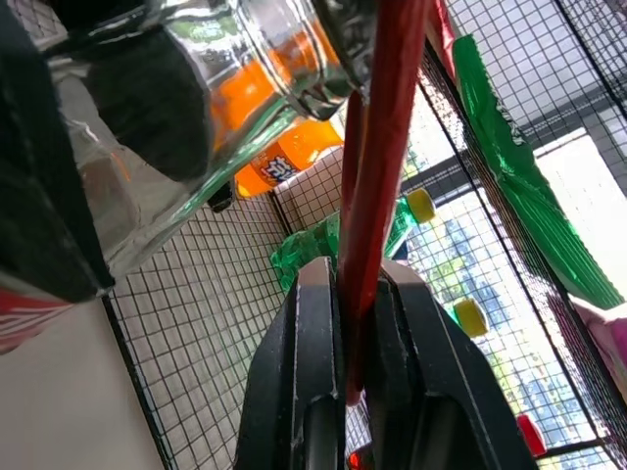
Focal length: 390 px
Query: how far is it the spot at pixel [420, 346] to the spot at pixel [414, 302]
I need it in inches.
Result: 0.4 inches
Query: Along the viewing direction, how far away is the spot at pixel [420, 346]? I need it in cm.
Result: 6.4 centimeters
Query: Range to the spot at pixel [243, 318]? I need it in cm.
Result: 29.5 centimeters
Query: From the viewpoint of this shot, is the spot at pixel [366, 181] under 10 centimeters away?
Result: yes
